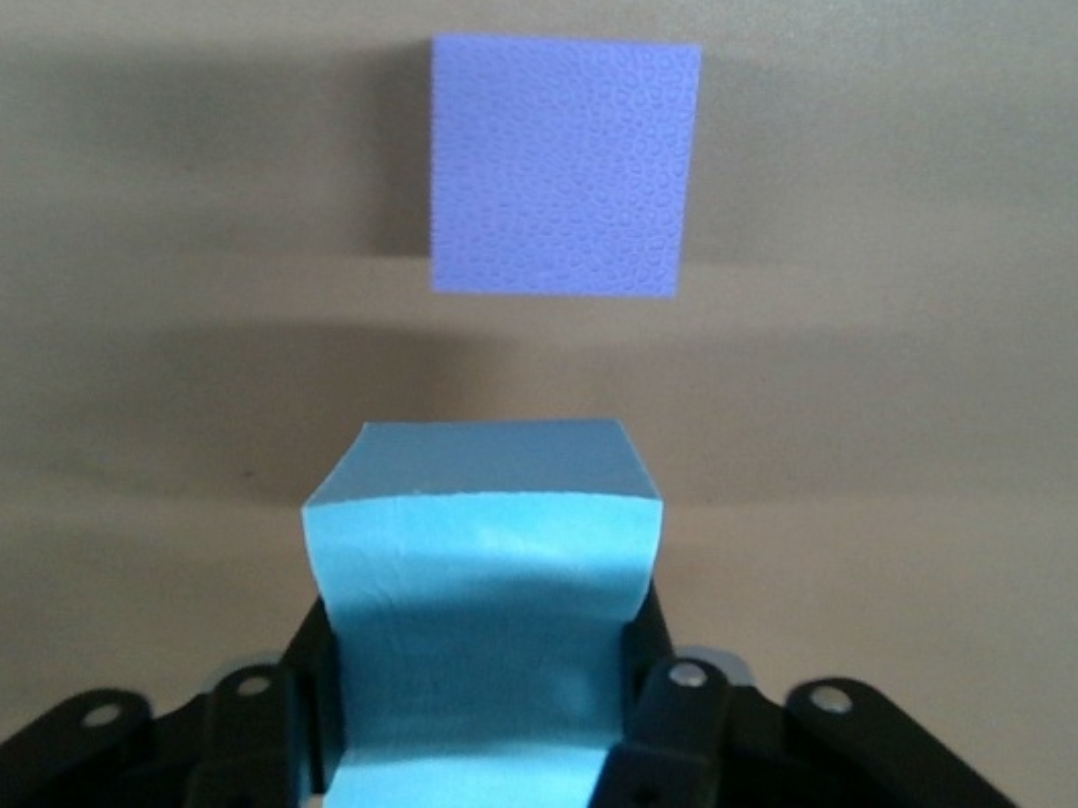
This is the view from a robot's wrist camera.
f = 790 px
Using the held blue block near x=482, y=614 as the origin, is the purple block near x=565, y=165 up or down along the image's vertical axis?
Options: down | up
up

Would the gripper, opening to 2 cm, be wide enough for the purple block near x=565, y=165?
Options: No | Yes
No

